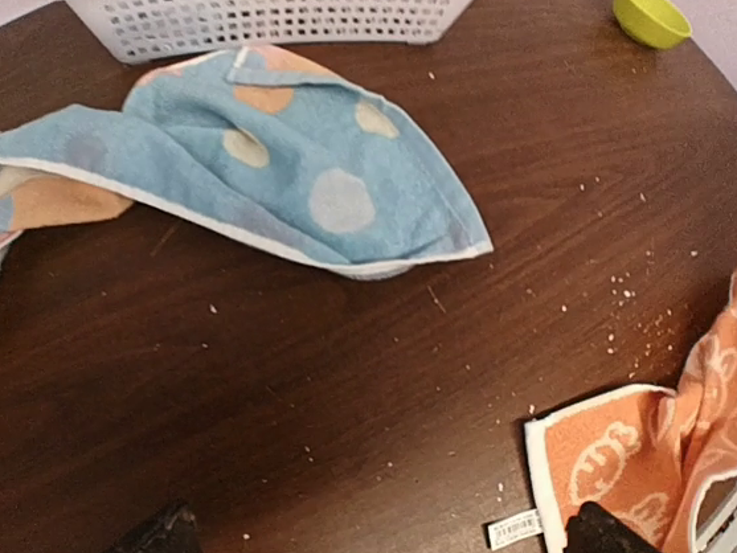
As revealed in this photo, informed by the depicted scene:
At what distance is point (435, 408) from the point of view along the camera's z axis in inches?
9.37

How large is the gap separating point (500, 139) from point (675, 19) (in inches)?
15.60

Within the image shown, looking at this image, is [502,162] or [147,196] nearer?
[147,196]

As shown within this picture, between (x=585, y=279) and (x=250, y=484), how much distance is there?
0.251 metres

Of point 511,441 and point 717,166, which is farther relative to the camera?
point 717,166

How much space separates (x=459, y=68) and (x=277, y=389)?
0.298 meters

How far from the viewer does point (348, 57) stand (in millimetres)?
337

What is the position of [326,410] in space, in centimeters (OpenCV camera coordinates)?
(-2.3, 7.1, 22.9)

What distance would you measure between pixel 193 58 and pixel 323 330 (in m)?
0.248

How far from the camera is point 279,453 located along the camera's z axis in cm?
21.7

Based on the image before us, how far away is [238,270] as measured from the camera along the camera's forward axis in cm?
25.3

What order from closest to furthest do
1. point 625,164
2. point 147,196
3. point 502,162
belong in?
point 147,196 < point 502,162 < point 625,164

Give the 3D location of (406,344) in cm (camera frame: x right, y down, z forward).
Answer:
(2.2, 3.9, 25.0)

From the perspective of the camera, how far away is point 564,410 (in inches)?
9.59

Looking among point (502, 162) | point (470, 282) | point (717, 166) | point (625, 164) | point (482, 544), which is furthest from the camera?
point (717, 166)

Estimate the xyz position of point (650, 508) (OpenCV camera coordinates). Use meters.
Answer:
(0.186, 0.151, 0.225)

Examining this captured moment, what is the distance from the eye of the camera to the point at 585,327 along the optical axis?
272 mm

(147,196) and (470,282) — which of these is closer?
(147,196)

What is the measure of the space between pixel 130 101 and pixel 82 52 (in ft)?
0.402

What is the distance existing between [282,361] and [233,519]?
0.090m

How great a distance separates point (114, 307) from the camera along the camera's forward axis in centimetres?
23.4

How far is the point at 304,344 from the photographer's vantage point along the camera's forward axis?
0.794 ft

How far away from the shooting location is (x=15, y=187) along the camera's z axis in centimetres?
22.8
